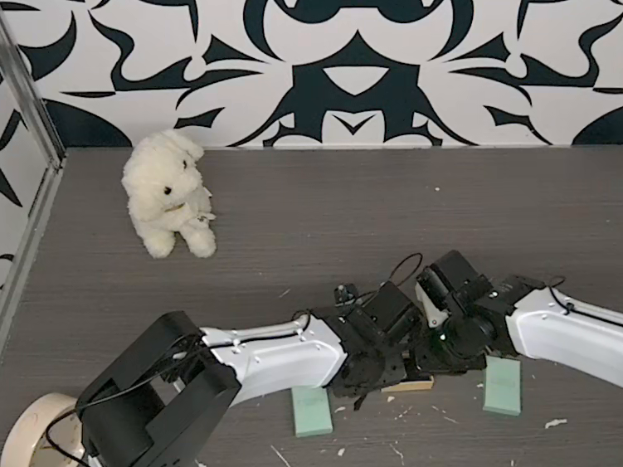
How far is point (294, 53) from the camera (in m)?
1.112
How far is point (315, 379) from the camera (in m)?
0.636
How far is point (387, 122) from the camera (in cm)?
123.2
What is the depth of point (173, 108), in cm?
119.2
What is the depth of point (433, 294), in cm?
76.3
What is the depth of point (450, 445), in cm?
88.2
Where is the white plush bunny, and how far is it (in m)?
(167, 197), 0.941 m
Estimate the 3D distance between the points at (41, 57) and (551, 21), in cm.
88.5
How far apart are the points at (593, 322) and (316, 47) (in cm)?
70.0
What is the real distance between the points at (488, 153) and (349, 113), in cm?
29.2
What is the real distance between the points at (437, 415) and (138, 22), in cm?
79.1
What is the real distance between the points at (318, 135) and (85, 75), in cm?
44.6
